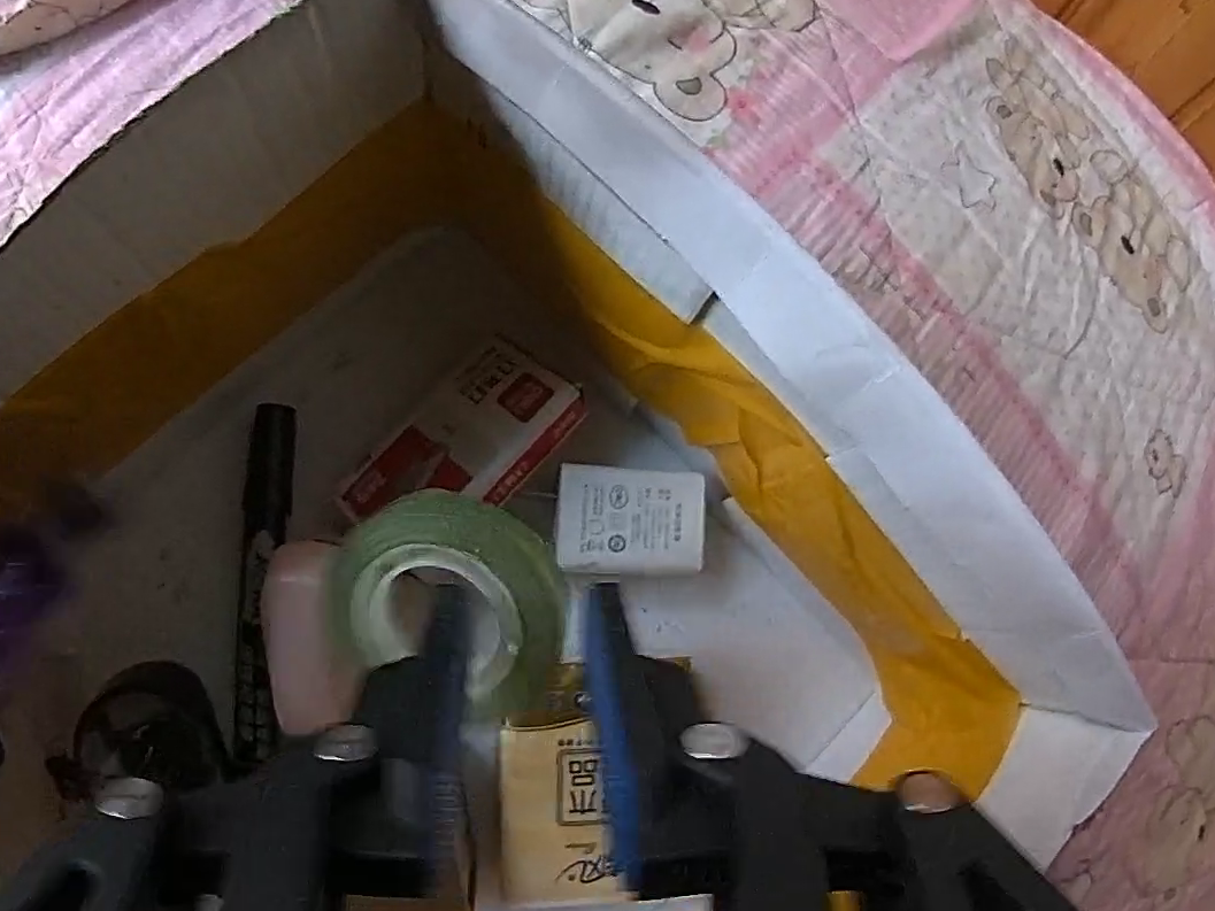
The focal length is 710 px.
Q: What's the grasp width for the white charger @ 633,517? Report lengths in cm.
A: It measures about 4.3 centimetres.
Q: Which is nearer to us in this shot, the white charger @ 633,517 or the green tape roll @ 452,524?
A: That's the green tape roll.
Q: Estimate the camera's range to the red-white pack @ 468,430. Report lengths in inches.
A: About 8.1 inches.
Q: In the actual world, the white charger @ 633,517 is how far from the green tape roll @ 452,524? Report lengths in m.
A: They're about 0.078 metres apart.
